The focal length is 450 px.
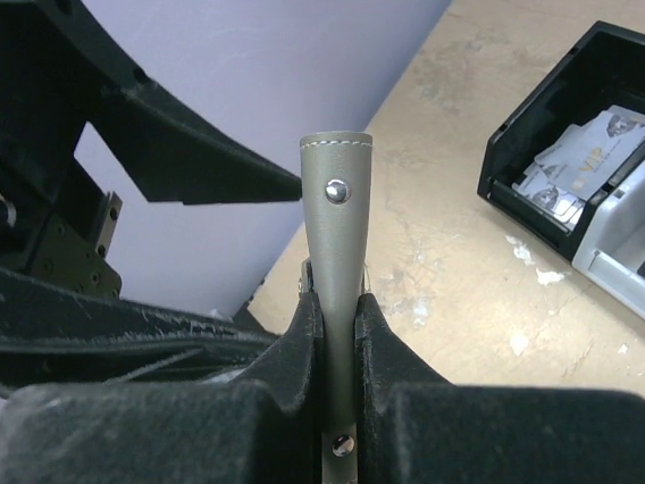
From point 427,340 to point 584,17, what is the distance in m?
0.400

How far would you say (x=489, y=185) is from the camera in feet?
1.430

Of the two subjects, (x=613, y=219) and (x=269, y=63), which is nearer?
(x=613, y=219)

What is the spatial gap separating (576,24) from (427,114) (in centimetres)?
18.9

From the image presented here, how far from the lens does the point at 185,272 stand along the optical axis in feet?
2.024

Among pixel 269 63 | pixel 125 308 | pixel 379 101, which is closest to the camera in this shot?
pixel 125 308

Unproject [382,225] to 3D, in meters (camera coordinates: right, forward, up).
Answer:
(0.075, 0.556, 0.020)

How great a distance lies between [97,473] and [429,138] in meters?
0.567

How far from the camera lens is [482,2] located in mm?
584

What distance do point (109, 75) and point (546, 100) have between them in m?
0.385

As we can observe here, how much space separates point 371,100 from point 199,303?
15.26 inches

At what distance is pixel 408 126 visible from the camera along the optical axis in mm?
586

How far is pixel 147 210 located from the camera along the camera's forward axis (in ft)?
1.795

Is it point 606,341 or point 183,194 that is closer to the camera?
point 183,194

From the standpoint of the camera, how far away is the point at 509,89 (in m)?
0.513

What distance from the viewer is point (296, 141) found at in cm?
62.1

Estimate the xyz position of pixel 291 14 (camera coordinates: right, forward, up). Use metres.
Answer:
(-0.037, 0.542, 0.273)

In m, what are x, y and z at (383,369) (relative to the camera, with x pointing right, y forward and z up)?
(0.012, 0.084, -0.024)

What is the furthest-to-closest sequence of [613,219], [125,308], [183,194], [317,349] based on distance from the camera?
[613,219] → [183,194] → [125,308] → [317,349]

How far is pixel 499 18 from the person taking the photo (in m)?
0.558

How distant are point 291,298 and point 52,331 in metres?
0.492

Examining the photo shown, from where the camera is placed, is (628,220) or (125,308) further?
(628,220)

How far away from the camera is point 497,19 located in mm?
558
